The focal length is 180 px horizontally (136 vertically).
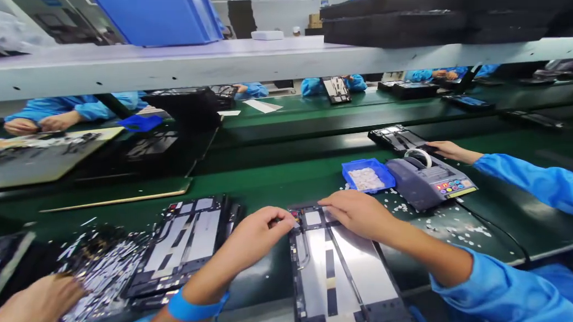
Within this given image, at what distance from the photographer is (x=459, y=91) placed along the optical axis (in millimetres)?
997

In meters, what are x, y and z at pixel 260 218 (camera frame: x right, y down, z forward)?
(-0.039, 0.120, 0.294)

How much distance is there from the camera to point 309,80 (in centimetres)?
115.1

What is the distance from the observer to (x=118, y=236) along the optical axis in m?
0.551

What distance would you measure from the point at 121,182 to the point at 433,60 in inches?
54.33

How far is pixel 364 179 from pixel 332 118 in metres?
0.709

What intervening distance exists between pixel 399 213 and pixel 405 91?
1092 mm

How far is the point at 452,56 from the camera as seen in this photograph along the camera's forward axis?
0.272 meters

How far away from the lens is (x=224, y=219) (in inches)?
19.17

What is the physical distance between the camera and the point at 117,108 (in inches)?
39.59

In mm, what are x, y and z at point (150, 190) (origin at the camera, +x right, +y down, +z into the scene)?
(-672, 194, 1016)

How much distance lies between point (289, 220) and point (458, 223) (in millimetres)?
465

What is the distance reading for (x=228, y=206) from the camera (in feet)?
1.689

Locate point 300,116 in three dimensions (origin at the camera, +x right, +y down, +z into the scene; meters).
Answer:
(0.094, -0.386, 1.137)

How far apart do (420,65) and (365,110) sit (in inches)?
35.04

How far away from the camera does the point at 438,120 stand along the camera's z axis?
943 mm

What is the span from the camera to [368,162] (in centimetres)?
56.3
